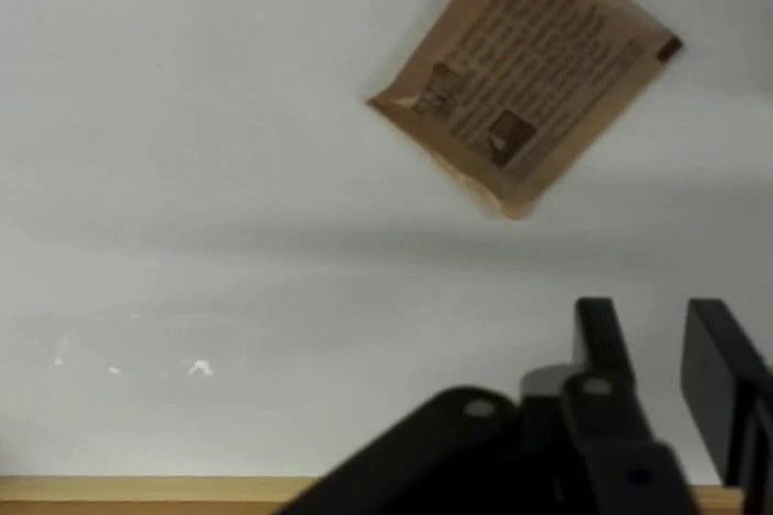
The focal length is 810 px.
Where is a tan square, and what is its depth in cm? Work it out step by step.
Location: (521, 67)
Edges: (447, 2), (598, 136)
Apparent size = √((598 - 447)² + (136 - 2)²) = 202 px
Real size ≈ 5.1 cm
Distance from the camera = focal length × real size / apparent size = 810 × 5.1 / 202 = 20.5 cm
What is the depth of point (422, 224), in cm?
21.6
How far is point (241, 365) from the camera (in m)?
0.238
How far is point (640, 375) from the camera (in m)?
0.261
